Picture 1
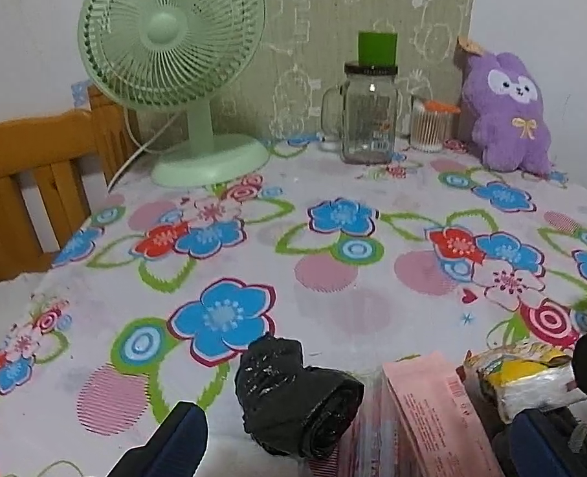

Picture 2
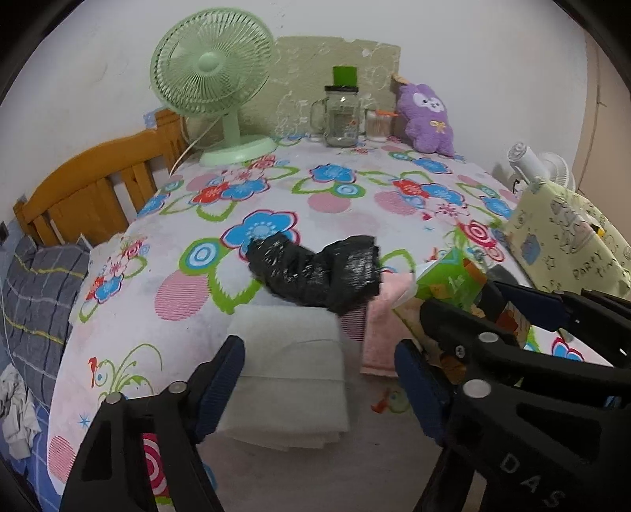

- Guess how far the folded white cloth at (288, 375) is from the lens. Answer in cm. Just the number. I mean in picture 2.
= 12.1
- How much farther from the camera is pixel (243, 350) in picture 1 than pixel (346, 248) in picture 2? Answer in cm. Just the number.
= 10.9
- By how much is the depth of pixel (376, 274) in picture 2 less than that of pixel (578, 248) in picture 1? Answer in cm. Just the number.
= 20.0
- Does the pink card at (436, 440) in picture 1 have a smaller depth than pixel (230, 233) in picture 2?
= Yes.
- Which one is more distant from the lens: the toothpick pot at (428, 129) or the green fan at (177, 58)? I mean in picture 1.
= toothpick pot
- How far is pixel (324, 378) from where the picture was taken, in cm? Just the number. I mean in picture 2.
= 12.3
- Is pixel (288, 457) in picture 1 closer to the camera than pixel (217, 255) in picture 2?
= Yes.
